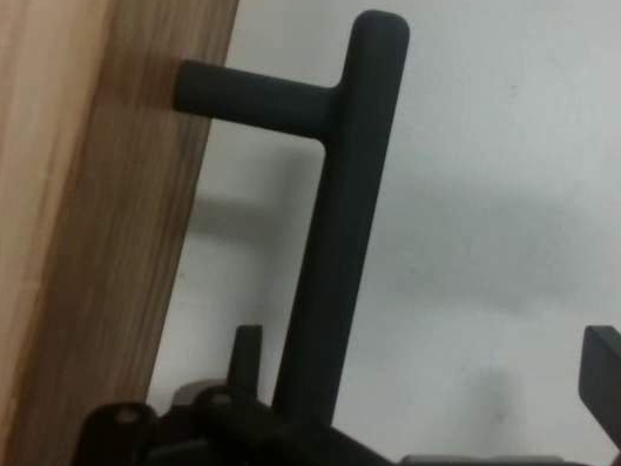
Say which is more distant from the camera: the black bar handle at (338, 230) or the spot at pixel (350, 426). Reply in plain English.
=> The spot at pixel (350, 426) is the farther one.
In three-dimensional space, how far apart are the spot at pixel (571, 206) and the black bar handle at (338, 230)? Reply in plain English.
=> I'd say 12.4 cm.
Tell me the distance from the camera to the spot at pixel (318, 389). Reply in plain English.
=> 15.6 cm, roughly.
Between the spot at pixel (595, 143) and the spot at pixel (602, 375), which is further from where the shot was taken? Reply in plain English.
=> I'd go with the spot at pixel (595, 143).
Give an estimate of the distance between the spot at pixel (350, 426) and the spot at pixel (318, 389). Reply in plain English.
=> Around 9.4 cm.
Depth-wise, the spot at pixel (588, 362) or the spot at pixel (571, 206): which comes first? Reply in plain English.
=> The spot at pixel (588, 362) is closest.
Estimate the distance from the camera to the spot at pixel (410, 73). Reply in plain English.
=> It's 25.4 cm away.
